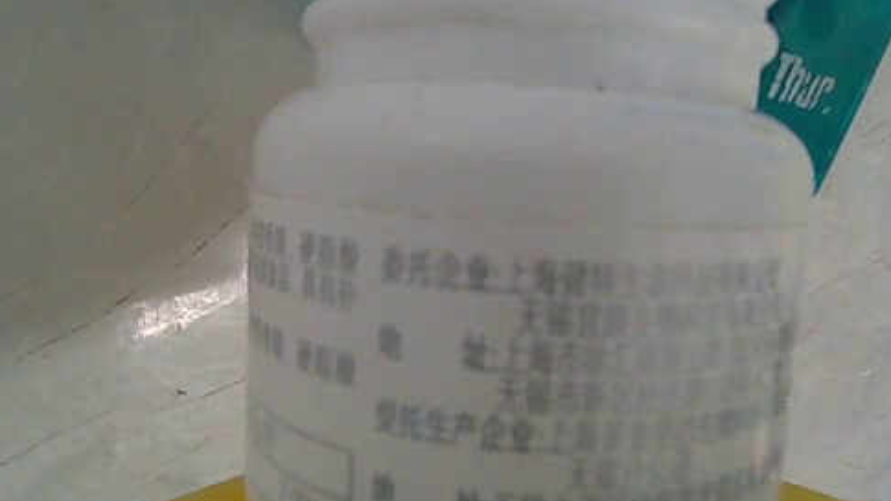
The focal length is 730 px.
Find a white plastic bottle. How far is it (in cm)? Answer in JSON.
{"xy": [529, 209], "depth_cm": 5.0}
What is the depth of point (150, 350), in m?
0.108
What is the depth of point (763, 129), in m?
0.058
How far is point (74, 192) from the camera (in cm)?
9.3
